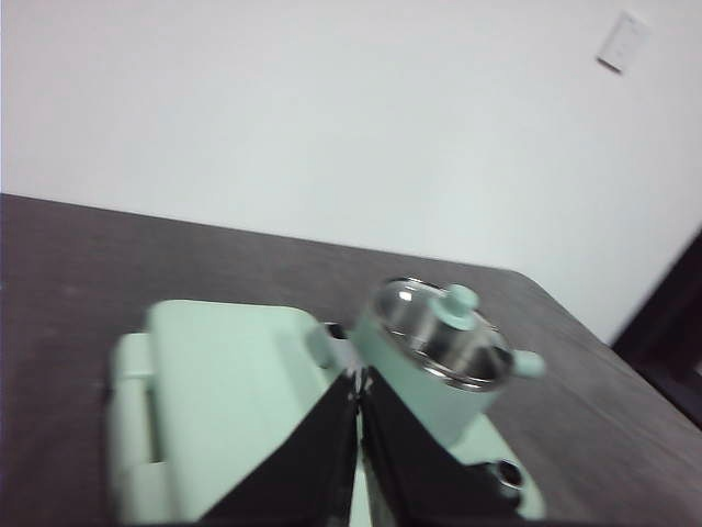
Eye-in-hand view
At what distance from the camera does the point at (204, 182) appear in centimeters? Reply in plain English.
The point at (204, 182) lies at roughly 74 cm from the camera.
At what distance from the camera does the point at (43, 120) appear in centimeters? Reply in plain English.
The point at (43, 120) lies at roughly 61 cm from the camera.
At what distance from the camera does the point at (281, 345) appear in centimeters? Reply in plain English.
The point at (281, 345) lies at roughly 45 cm from the camera.
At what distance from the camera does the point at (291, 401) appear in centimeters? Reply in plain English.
The point at (291, 401) lies at roughly 40 cm from the camera.
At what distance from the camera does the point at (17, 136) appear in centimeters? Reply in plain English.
The point at (17, 136) lies at roughly 60 cm from the camera.
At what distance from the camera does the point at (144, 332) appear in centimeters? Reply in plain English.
The point at (144, 332) lies at roughly 41 cm from the camera.
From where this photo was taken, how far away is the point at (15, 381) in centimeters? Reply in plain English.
The z-distance from the camera to the point at (15, 381) is 42 cm.
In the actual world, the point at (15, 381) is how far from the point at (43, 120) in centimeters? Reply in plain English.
The actual distance between the point at (15, 381) and the point at (43, 120) is close to 34 cm.
